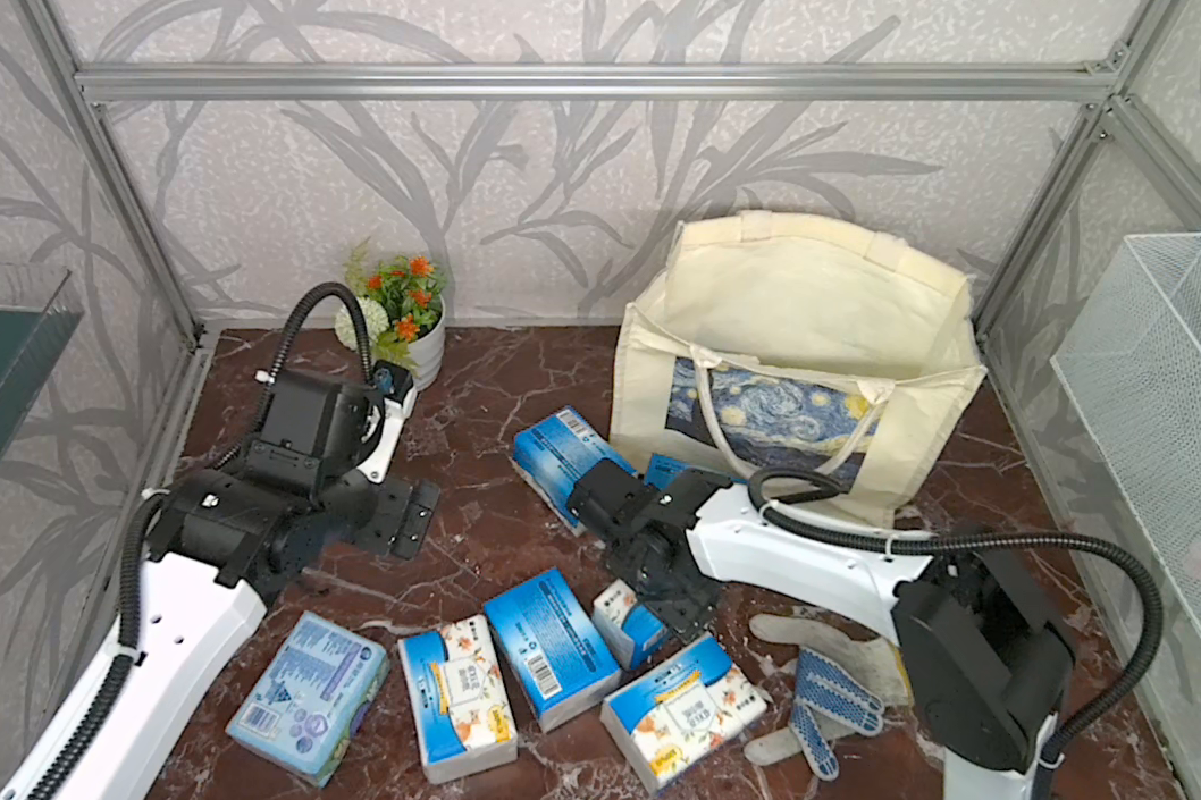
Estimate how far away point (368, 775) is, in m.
0.834
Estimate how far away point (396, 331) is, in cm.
105.3
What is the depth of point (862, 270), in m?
0.957
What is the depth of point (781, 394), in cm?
91.7
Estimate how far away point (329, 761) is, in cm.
80.7
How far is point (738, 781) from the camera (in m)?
0.830
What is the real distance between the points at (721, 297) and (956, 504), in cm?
39.6
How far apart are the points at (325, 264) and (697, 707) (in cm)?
77.1
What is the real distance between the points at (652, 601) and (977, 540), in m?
0.341
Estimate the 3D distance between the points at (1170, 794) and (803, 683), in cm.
36.5
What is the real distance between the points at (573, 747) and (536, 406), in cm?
45.4
